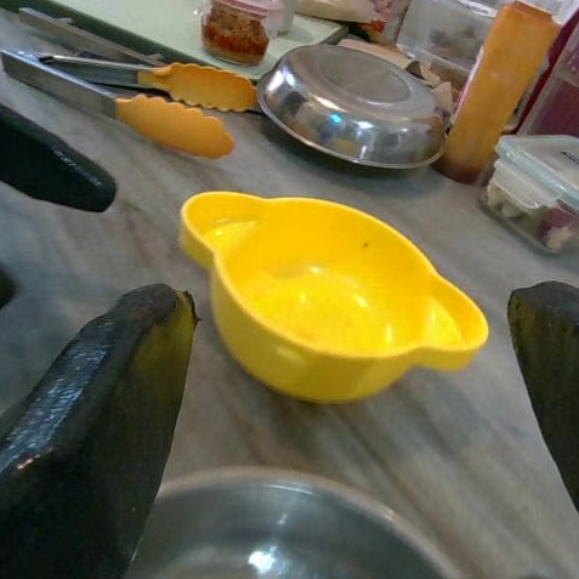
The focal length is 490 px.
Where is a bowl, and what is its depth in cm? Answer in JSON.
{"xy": [327, 294], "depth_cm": 25.5}
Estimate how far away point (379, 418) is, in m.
0.218
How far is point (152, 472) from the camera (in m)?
0.076
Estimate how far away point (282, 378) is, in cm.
19.1
